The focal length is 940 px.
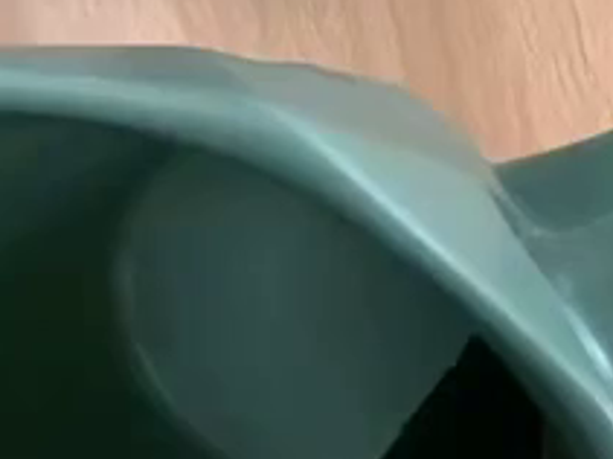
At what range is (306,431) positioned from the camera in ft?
0.439

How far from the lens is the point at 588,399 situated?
0.070 metres

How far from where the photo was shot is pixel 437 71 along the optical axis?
178mm

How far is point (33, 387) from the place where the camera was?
13.3 cm

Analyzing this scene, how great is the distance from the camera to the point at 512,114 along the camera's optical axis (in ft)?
0.583

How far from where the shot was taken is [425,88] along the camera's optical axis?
0.178 meters

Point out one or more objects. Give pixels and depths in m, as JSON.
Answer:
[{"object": "green mug", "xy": [50, 309], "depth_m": 0.133}]

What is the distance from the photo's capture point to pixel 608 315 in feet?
0.278

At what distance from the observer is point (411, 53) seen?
0.582ft

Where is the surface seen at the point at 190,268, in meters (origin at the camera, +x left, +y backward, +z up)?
(0.015, -0.134, -0.005)
